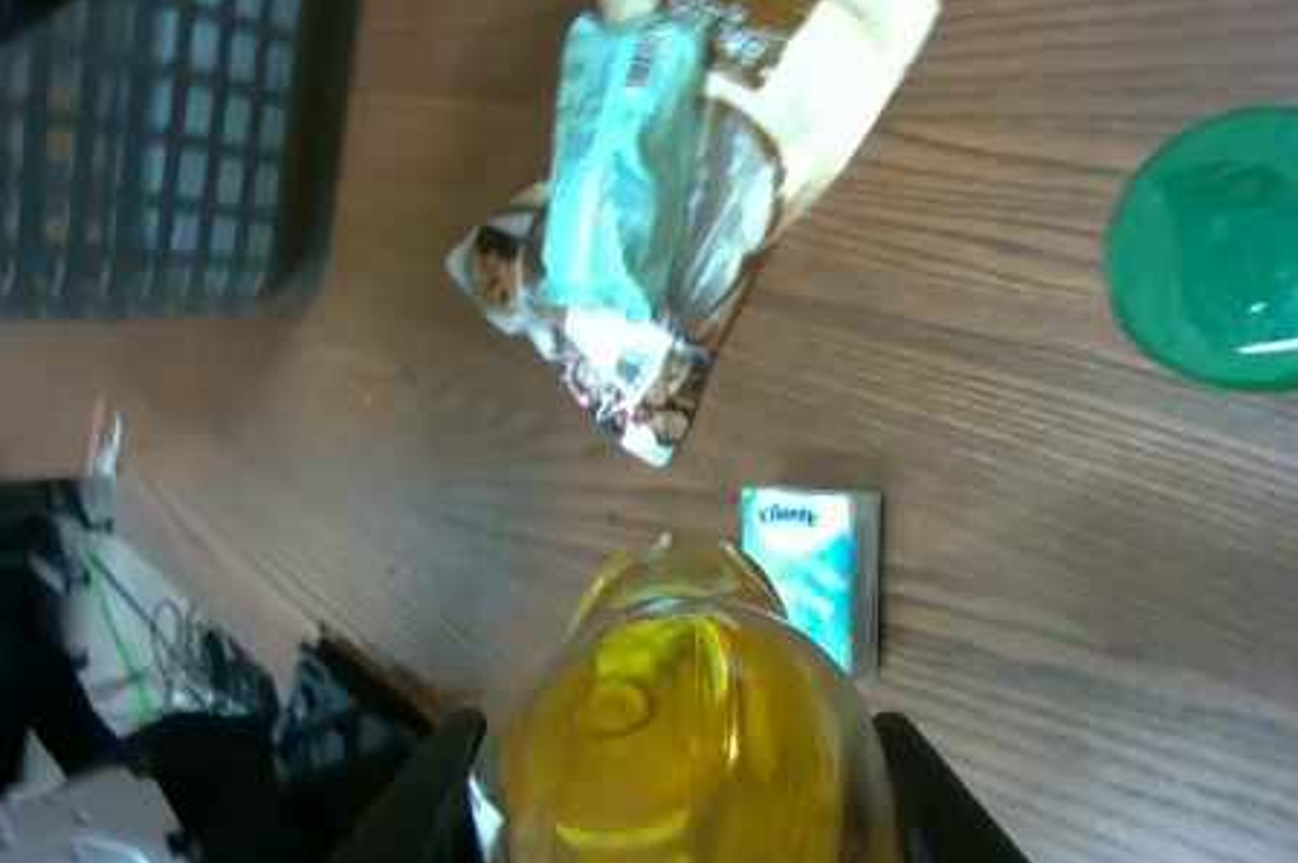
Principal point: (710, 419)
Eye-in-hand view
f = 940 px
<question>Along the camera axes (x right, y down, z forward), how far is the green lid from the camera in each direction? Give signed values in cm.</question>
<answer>(12.7, -4.4, 21.1)</answer>
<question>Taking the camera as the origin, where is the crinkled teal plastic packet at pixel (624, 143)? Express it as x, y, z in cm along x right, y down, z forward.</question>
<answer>(-3.4, -10.8, 36.9)</answer>
